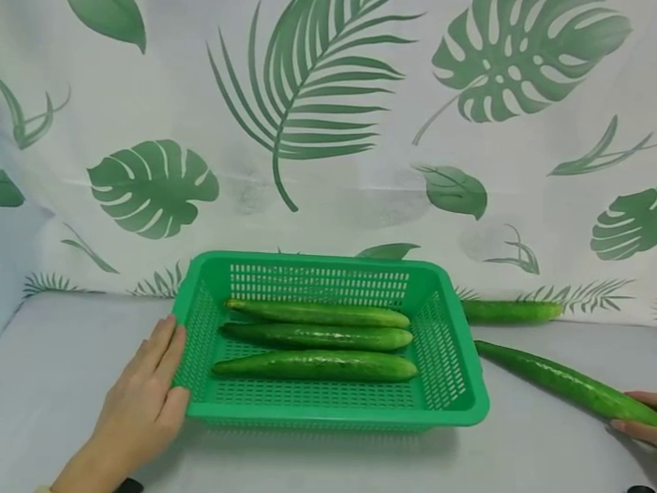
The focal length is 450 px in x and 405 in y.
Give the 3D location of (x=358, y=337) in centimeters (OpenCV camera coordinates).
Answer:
(4.0, 13.2, 58.8)

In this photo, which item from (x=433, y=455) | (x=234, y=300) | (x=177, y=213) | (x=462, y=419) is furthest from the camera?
(x=234, y=300)

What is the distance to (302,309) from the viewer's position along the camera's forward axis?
61.8 cm

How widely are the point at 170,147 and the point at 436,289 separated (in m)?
0.381

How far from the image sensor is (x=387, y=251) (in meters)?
0.623

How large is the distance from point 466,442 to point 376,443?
11.1cm

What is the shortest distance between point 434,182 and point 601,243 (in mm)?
232

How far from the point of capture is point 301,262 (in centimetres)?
61.4

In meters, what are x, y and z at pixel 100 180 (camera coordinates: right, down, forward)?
(-0.249, -0.080, 0.497)

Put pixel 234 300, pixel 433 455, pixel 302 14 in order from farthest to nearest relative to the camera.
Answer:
pixel 234 300
pixel 433 455
pixel 302 14

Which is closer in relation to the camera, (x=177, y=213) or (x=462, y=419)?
(x=462, y=419)

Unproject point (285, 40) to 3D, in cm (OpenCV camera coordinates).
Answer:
(-3.8, -19.8, 41.2)

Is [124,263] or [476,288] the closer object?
[124,263]

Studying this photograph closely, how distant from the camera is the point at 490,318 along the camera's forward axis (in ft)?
2.125

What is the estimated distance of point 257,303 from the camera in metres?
0.627

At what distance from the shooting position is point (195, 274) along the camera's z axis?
1.904 feet

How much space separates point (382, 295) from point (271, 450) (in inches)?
11.25

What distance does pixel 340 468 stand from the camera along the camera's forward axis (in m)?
0.486

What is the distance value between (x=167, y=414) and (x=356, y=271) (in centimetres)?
32.9

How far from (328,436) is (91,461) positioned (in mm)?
252

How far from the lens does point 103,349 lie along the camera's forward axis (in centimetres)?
59.1

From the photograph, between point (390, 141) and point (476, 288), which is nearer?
point (390, 141)

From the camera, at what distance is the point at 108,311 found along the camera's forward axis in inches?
25.68
